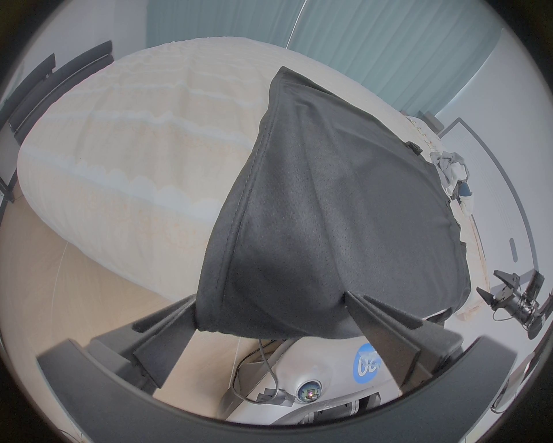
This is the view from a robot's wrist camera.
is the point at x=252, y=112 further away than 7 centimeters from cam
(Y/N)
Y
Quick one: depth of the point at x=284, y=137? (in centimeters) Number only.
12.9
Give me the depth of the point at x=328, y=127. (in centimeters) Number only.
16.7
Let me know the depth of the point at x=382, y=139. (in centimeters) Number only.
22.8
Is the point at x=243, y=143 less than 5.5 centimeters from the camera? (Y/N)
N
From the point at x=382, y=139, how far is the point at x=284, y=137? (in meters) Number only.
0.236
